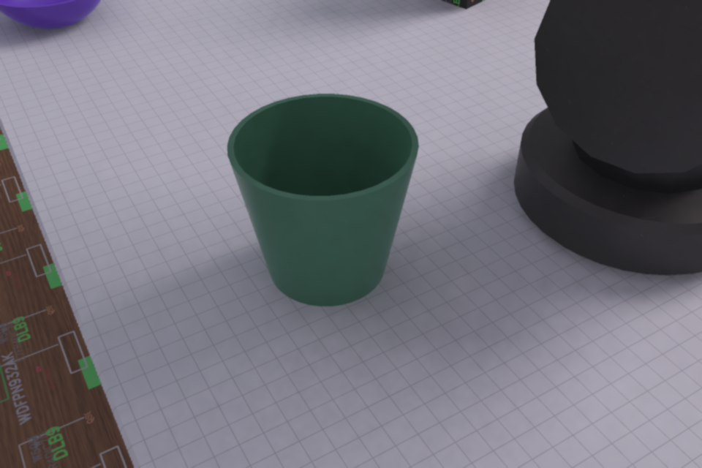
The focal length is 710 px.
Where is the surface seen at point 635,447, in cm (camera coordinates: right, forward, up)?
(11.8, 29.3, -8.8)

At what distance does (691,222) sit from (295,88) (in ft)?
0.945

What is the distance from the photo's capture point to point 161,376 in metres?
0.321

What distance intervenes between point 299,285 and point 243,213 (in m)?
0.084

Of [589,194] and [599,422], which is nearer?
[599,422]

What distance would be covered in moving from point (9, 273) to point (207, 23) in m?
1.145

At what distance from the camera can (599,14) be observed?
315 mm

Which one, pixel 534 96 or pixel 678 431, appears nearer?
pixel 678 431

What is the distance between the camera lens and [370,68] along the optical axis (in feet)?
1.779

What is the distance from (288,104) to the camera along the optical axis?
1.164ft

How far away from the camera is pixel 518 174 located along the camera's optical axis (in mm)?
408

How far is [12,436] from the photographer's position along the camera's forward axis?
1.225 meters

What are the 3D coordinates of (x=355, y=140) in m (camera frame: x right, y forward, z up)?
(0.002, 0.366, 0.048)

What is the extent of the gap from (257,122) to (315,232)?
7.2 cm

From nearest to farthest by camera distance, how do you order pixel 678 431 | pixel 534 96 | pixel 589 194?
1. pixel 678 431
2. pixel 589 194
3. pixel 534 96

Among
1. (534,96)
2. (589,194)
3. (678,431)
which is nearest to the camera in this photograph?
(678,431)

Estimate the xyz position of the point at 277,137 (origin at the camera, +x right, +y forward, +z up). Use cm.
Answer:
(-3.7, 35.9, 4.9)

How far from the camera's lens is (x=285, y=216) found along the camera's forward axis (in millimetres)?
306

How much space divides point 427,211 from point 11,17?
15.48 inches

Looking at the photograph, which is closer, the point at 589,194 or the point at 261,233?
the point at 261,233

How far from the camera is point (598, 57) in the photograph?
32.6 centimetres

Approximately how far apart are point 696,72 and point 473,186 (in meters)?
0.152

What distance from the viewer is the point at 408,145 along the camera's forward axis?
1.092 feet
